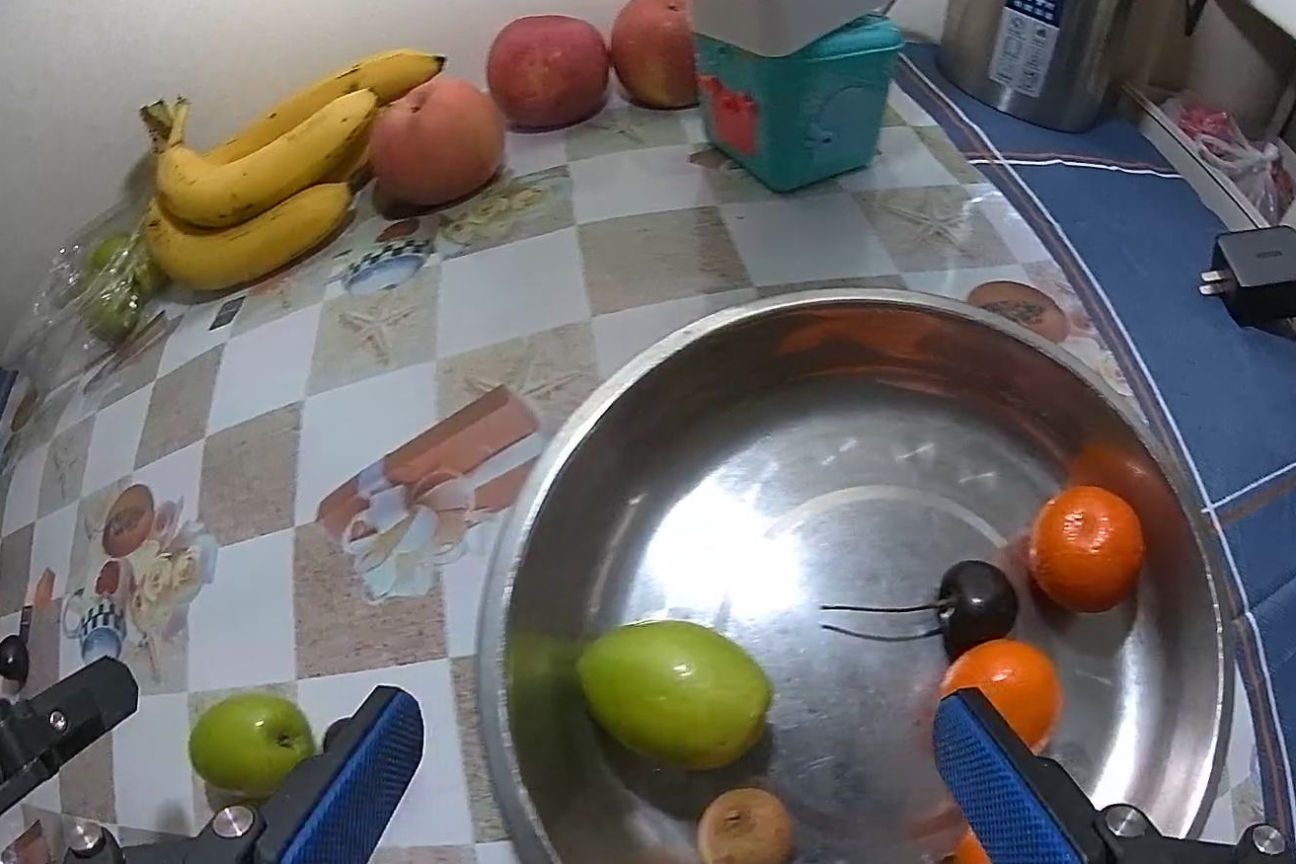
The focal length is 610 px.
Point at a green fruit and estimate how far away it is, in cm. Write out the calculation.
Location: (673, 688)
Opposite edges: (650, 756), (694, 623)
Span in the image = sqrt((694 - 650)**2 + (756 - 623)**2) = 140 px
True span ~ 3.6 cm
Depth = focal length * true span / span in the image = 610 * 3.6 / 140 = 15.7 cm
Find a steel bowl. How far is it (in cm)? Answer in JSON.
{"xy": [794, 452], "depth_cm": 20.1}
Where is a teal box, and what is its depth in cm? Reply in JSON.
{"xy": [800, 118], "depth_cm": 21.5}
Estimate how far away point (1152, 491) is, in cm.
15.9
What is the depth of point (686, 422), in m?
0.19
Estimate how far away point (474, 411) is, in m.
0.22
